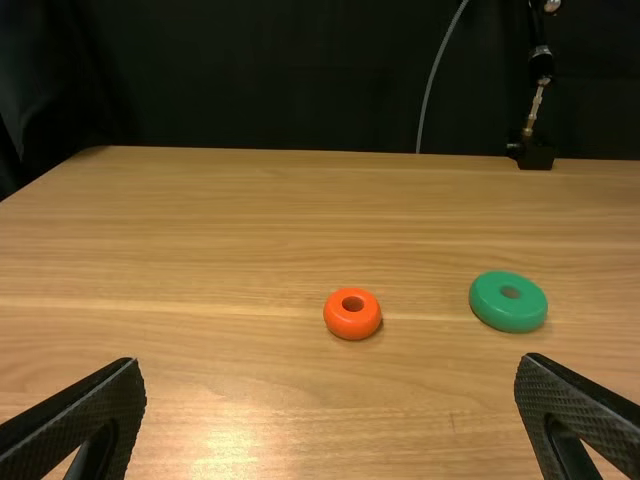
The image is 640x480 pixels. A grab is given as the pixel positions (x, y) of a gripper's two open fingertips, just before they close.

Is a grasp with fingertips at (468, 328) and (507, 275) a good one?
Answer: Yes

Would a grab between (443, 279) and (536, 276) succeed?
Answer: No

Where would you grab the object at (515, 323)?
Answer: [[456, 288], [558, 325]]

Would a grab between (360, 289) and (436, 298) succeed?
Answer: No

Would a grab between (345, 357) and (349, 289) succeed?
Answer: Yes

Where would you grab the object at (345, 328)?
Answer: [[310, 316], [392, 324]]

